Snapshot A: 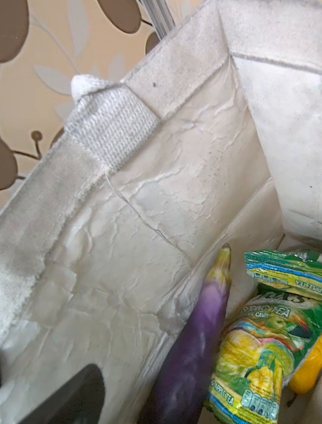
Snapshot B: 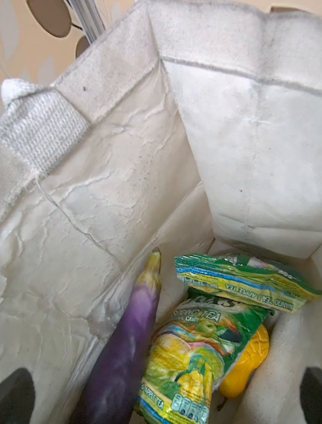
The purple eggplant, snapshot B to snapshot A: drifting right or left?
right
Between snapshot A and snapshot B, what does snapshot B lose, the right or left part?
left
